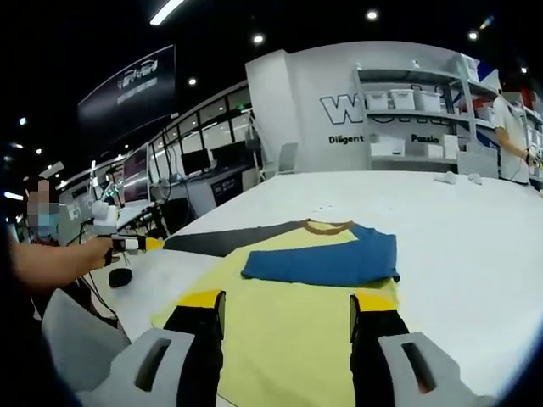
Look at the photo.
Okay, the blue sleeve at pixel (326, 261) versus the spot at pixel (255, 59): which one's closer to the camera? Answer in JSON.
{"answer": "blue sleeve at pixel (326, 261)"}

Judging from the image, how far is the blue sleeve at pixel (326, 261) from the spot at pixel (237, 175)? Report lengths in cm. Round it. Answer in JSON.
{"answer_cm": 240}

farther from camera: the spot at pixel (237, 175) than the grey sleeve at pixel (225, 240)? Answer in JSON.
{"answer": true}

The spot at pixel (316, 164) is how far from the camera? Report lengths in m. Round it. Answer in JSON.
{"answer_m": 2.74}

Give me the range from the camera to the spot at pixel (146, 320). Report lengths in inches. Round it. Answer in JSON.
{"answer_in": 8}

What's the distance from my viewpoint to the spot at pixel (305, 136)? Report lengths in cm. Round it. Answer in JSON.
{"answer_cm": 262}

